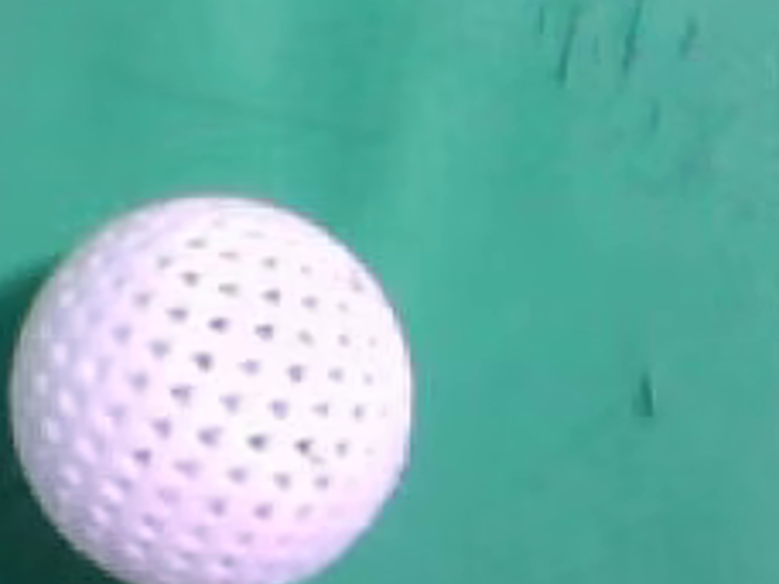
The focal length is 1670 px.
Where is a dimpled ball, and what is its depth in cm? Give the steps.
Pixel: (210, 387)
Opposite edges: (11, 399), (411, 399)
Size in the image = 411 - 11 = 400 px
Real size: about 3.9 cm
Depth = focal length * real size / size in the image = 1670 * 3.9 / 400 = 16.3 cm
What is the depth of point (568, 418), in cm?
18.8
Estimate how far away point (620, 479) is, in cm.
18.9
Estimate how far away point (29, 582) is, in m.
0.196
